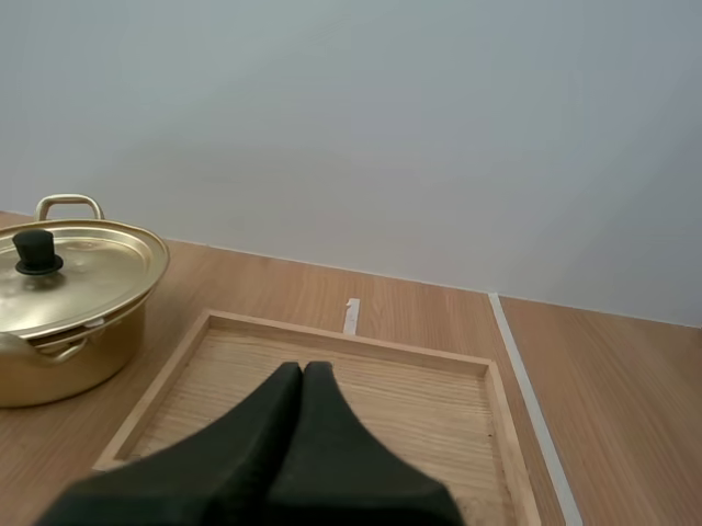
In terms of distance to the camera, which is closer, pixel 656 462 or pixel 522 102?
pixel 656 462

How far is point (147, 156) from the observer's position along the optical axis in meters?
0.47

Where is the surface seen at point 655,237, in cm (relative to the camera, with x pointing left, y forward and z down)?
(-33.0, 46.3, -3.2)

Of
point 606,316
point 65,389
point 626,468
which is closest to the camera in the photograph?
point 65,389

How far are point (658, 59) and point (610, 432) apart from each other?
0.33 m

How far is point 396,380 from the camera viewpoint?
1.168 feet

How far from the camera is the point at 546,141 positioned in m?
0.42

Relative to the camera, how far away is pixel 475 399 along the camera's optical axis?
350mm

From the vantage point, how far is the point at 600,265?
1.593 feet

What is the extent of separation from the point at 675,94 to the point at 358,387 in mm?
393

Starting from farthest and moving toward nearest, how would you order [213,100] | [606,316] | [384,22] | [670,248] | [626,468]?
[606,316]
[670,248]
[213,100]
[384,22]
[626,468]

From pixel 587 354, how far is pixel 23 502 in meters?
0.47

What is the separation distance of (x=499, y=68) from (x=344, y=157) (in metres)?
0.17

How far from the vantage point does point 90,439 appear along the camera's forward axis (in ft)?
0.92

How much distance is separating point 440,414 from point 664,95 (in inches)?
14.06

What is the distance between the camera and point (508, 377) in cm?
39.1

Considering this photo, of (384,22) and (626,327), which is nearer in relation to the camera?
(384,22)

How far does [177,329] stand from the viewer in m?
0.39

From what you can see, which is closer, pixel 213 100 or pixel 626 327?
pixel 213 100

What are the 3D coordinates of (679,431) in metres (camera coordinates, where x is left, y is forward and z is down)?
(-0.278, 0.362, 0.141)

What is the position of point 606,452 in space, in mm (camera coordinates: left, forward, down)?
(-197, 331, 146)

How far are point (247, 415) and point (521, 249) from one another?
1.498ft

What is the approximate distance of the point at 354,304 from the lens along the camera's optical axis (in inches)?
18.06
